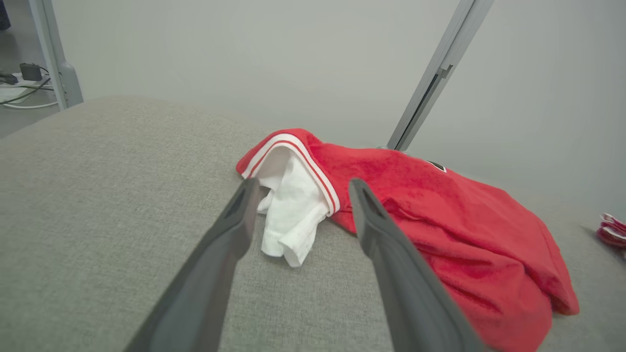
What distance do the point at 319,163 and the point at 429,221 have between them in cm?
11.1

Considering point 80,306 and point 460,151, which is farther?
point 460,151

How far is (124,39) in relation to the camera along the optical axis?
1.948ft

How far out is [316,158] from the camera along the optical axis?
0.213 meters

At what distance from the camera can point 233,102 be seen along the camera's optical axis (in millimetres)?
676

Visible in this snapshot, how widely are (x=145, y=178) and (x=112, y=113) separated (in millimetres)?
164

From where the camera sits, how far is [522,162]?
0.720m

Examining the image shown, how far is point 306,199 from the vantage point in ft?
0.627

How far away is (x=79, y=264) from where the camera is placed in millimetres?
155

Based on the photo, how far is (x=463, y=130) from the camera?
0.675 metres

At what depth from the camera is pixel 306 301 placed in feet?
0.564

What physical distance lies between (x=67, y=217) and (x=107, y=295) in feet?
0.268

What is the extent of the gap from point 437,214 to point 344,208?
0.085 metres

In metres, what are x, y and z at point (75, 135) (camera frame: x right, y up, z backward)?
(-0.270, 0.038, -0.260)

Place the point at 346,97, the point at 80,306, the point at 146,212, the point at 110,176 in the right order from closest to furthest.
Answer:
the point at 80,306, the point at 146,212, the point at 110,176, the point at 346,97

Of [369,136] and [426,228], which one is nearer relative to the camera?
[426,228]

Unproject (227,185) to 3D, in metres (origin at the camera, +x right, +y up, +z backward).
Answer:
(-0.087, -0.017, -0.244)

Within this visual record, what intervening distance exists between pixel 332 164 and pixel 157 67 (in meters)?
0.659

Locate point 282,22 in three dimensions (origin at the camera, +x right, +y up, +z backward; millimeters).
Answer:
(-69, 343, -550)

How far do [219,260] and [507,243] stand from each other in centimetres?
24.6

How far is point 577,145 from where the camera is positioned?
2.202ft

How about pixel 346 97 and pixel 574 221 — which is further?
pixel 346 97

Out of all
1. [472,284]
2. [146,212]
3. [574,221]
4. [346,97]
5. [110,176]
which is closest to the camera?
[472,284]
